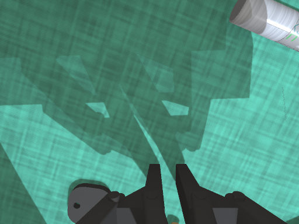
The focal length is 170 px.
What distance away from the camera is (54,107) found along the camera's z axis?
9.5 centimetres

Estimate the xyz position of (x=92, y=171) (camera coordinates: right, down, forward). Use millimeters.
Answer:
(-33, 35, 101)

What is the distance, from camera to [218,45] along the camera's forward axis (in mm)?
92

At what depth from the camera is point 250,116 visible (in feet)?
0.322

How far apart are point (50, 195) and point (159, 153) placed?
7.0cm

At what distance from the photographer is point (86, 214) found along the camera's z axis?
6.0 cm

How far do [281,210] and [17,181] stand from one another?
161mm

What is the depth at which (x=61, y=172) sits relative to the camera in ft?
0.330

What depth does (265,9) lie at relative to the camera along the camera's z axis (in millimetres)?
76

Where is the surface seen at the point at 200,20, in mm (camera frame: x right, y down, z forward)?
(26, -47, 89)

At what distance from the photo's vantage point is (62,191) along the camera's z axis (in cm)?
10.2

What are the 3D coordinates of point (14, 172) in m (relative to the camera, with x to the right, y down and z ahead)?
(-0.078, 0.035, 0.100)

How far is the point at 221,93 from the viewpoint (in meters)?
0.096

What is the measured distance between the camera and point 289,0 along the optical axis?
8.9 centimetres
